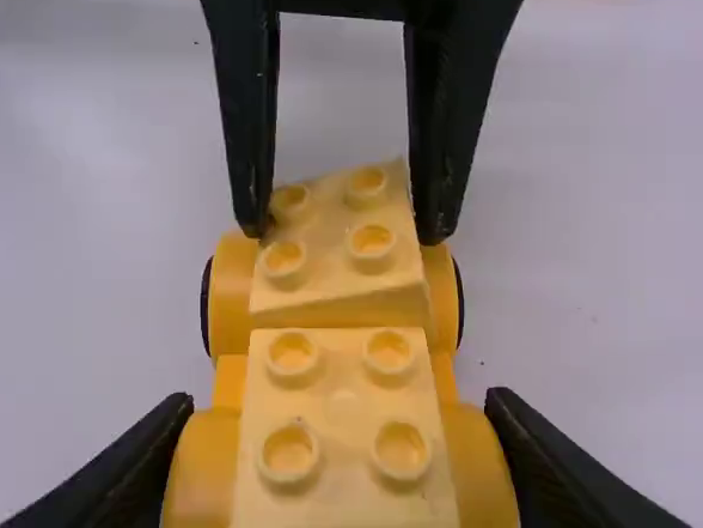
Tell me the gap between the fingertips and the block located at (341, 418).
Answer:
2.3 cm
